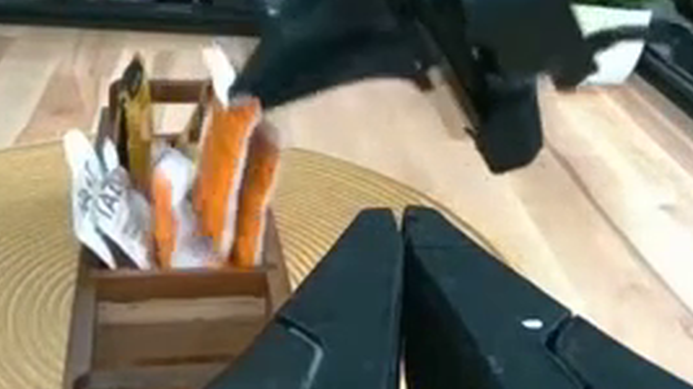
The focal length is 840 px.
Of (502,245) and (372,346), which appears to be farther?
(502,245)

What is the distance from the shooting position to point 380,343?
0.072 meters

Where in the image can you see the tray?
[170, 330]

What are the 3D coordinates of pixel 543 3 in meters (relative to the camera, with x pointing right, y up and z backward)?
(0.066, 0.064, -0.279)

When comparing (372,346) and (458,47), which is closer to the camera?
(372,346)

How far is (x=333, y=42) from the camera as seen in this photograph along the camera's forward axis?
33.0 cm

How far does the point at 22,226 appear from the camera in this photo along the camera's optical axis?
1.411 feet

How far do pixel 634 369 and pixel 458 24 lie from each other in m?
0.271

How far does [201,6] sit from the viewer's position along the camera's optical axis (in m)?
0.747

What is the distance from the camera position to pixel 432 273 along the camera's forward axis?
0.287ft

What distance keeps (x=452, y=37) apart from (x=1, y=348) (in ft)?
0.721

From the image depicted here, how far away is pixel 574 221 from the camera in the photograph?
0.490 metres

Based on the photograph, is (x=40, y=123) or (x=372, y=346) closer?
(x=372, y=346)

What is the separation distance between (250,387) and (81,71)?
610 mm

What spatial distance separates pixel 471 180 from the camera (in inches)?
20.68

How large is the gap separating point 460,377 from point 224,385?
0.080 ft

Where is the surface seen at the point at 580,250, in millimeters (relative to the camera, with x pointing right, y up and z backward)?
(126, -29, -464)

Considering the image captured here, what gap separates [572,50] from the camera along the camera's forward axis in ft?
0.952
